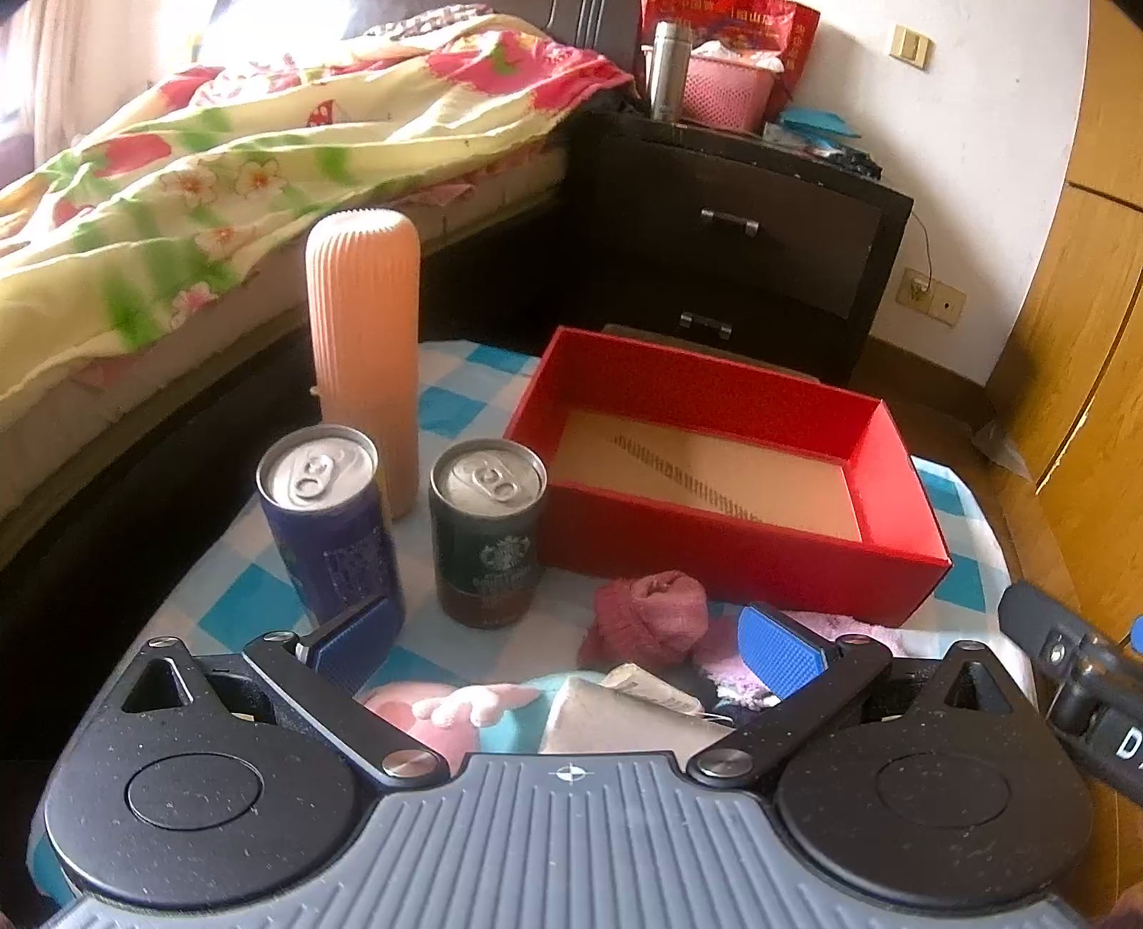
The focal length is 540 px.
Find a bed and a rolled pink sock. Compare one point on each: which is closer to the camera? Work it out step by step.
Bed: pixel (215, 165), depth: about 29.6 cm
Rolled pink sock: pixel (647, 619), depth: about 24.9 cm
Compare the depths: 24.9 < 29.6
Closer: rolled pink sock
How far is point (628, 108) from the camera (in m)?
0.750
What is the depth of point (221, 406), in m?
0.334
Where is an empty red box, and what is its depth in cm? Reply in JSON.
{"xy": [722, 465], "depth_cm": 41.2}
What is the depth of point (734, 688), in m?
0.218
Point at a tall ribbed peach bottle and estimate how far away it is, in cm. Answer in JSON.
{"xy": [365, 351], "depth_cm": 24.6}
